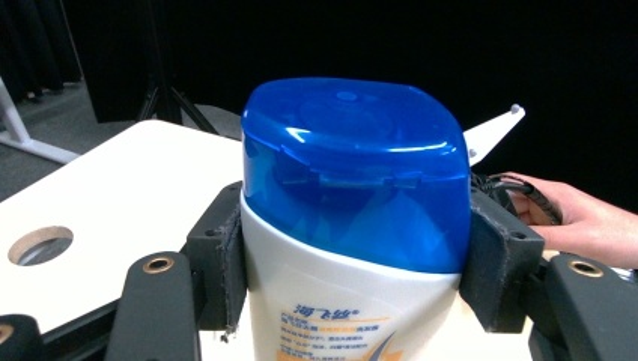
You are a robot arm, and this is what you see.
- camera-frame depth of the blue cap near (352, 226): 7 cm
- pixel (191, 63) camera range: 133 cm
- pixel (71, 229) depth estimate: 32 cm
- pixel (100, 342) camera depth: 6 cm
